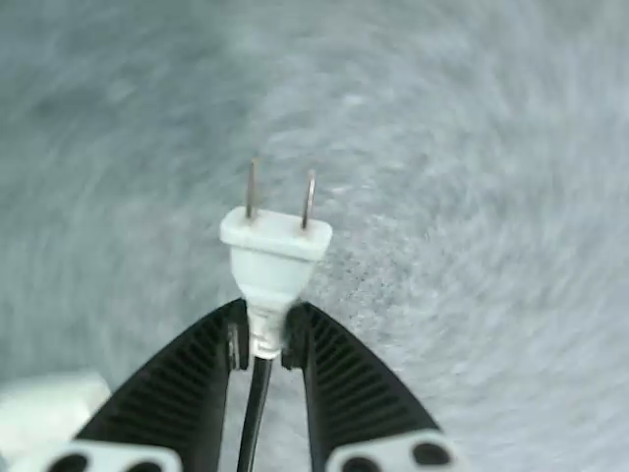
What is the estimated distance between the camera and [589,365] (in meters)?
0.195

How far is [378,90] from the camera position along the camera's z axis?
0.152 m

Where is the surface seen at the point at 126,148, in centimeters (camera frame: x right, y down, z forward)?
(-6.7, -3.1, 16.5)

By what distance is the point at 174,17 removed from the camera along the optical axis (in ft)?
0.484

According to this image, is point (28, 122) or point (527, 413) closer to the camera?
point (28, 122)

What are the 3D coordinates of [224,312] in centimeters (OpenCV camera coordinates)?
(-2.2, 2.1, 11.8)

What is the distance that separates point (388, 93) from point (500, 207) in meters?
0.060

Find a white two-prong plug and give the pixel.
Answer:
[273, 247]

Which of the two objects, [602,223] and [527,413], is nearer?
[602,223]

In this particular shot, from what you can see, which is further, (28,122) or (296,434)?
(296,434)

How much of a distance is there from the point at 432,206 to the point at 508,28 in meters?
0.063

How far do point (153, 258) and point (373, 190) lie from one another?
0.092 m

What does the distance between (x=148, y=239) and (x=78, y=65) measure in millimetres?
67

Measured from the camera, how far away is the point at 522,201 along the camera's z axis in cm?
16.6

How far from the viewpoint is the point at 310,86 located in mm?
153

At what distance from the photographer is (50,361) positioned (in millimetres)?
205

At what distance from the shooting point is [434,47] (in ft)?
0.480

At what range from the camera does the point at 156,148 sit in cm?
16.4
